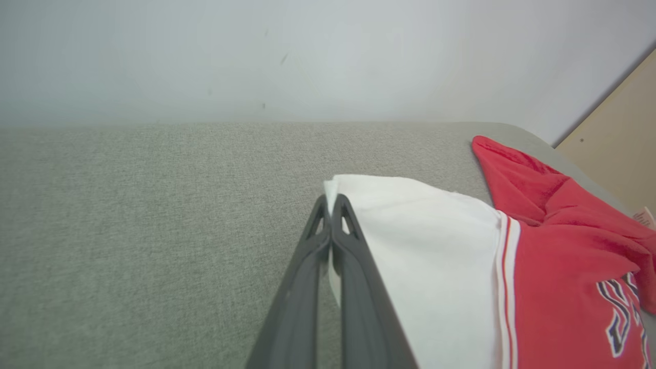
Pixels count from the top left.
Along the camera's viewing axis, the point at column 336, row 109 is 20.6in out.
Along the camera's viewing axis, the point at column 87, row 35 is 11.4in out.
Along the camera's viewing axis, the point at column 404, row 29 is 17.7in out.
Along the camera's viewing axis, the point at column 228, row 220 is 6.4in out.
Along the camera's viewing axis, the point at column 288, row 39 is 15.3in out.
